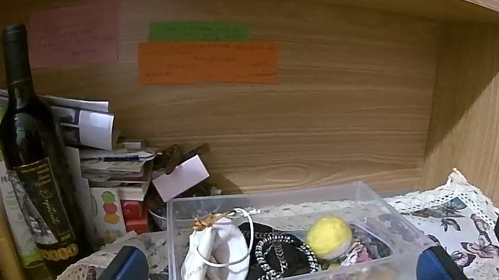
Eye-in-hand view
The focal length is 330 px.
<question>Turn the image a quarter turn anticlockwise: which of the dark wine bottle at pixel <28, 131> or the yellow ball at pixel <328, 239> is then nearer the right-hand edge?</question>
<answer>the yellow ball</answer>
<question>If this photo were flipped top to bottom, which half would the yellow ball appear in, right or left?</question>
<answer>right</answer>
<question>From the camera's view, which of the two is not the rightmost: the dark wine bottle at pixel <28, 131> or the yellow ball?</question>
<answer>the dark wine bottle</answer>
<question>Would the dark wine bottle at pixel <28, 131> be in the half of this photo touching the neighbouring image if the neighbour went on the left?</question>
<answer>yes</answer>
